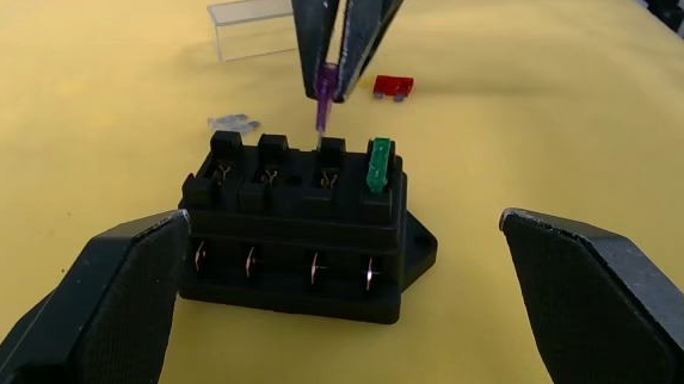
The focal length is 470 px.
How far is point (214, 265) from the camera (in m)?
0.14
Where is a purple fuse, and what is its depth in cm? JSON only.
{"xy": [325, 100], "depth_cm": 11.8}
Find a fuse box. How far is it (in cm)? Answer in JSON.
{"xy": [300, 239], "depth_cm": 12.8}
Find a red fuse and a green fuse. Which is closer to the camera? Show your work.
Red fuse: pixel (394, 87), depth ≈ 22.6 cm
Green fuse: pixel (380, 165), depth ≈ 12.6 cm
Depths: 12.6 < 22.6
Closer: green fuse
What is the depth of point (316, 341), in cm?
13.0
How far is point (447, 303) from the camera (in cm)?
13.6
